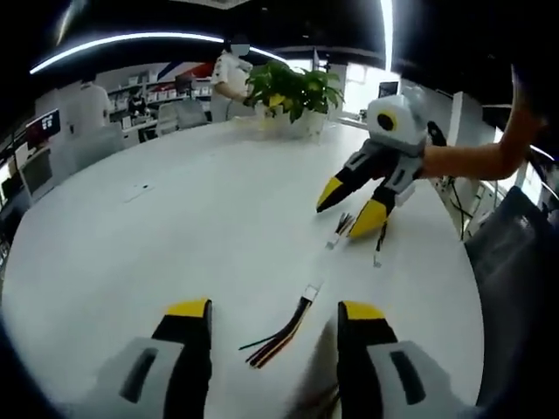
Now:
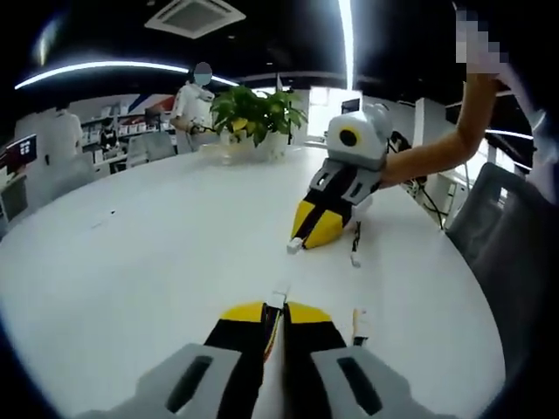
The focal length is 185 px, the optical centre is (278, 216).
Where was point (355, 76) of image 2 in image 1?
[393, 58]
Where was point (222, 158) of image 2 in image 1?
[256, 131]
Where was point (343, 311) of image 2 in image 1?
hidden
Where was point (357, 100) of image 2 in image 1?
[395, 83]
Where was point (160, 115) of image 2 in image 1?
[191, 82]
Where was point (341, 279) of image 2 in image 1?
[361, 277]
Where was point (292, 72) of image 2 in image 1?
[329, 47]
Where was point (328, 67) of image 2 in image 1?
[366, 45]
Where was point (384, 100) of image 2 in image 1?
[423, 86]
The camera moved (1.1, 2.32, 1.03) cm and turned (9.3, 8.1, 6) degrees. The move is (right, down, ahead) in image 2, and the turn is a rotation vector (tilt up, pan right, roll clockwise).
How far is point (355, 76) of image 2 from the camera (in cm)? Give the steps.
Match in image 1: (393, 58)
Lens distortion: too large to triangulate
Depth: about 339.5 cm
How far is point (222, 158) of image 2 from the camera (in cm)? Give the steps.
Match in image 1: (256, 131)
Lens distortion: too large to triangulate
Depth: about 68.9 cm
